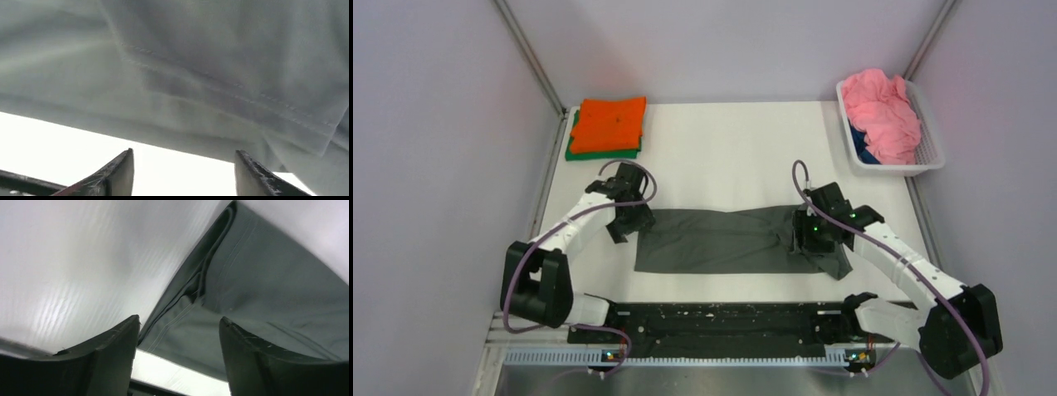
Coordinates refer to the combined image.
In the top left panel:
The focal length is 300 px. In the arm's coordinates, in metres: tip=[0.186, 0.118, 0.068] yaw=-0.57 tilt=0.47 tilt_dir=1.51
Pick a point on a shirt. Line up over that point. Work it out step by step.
Shirt: pixel (210, 35)
Going straight down, the gripper lands at: (206, 106)
Offset right in the image ≈ 0.001 m
Offset up in the image ≈ 0.047 m
Image right, in the arm's axes = (cos(yaw), sin(yaw)) = (cos(-0.57), sin(-0.57)) = (0.842, -0.540)
Image up, in the arm's axes = (-sin(yaw), cos(yaw)) = (0.540, 0.842)
Move = offset right · image right + offset up · image up = 0.001 · (0.842, -0.540) + 0.047 · (0.540, 0.842) = (0.026, 0.039) m
Target = tip + move = (0.186, 0.118) + (0.026, 0.039) = (0.212, 0.157) m
Length of the move = √(0.026² + 0.039²) = 0.047 m
Lined up before moving (within 0.02 m)? 0.047 ≥ 0.02, so no
